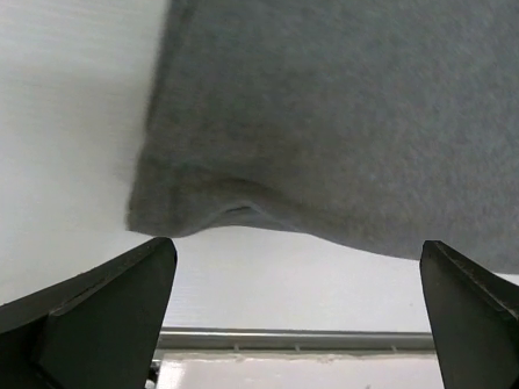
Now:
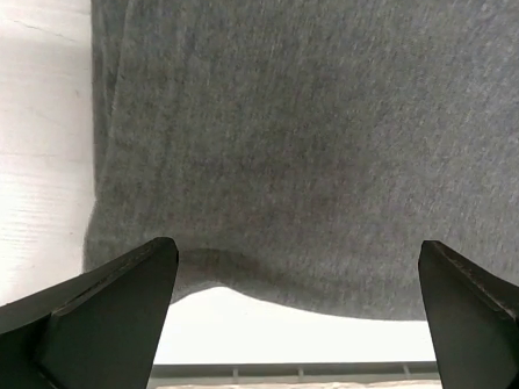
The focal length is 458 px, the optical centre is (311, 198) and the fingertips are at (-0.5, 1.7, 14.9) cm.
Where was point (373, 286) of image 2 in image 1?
[376, 221]
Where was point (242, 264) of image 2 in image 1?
[266, 194]
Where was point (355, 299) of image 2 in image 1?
[362, 230]
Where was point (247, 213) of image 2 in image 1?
[278, 146]
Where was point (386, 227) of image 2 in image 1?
[388, 167]
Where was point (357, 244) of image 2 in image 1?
[364, 182]
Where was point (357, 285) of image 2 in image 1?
[362, 219]
